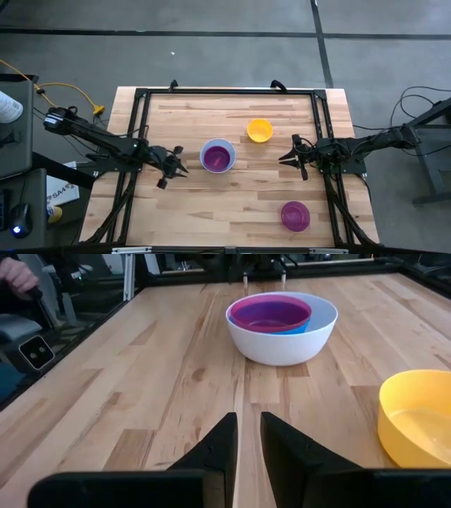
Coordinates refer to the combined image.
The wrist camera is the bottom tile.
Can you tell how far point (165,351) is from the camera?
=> 0.394 m from the camera.
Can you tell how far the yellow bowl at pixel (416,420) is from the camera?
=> 0.237 m from the camera.
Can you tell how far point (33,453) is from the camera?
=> 0.246 m from the camera.
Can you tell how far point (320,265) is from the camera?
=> 0.691 m from the camera.
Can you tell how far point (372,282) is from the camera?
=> 0.595 m from the camera.
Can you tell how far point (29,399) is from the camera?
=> 0.319 m from the camera.
